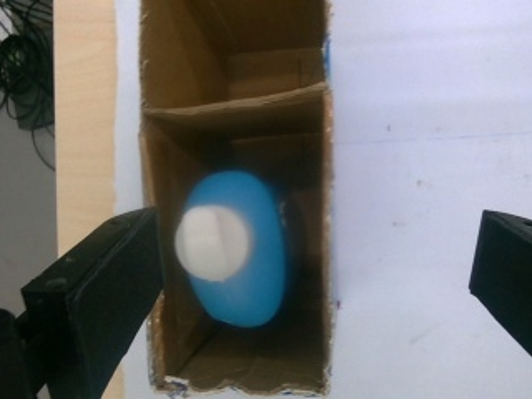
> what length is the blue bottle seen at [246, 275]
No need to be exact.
about 8 centimeters
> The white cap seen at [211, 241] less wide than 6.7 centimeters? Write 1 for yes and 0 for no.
1
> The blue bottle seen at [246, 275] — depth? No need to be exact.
about 16 centimeters
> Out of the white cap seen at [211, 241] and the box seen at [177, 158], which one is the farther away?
the box
